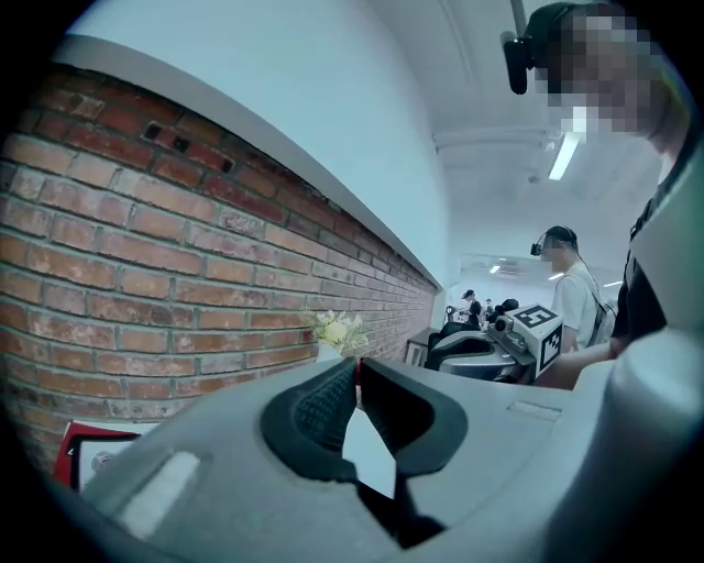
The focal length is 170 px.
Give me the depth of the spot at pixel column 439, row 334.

about 126.3 cm

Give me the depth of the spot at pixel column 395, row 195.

about 68.6 cm

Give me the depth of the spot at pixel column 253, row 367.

about 39.7 cm

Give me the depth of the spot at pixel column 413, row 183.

about 87.1 cm

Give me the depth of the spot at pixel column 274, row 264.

about 43.4 cm

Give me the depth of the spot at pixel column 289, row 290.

about 48.3 cm

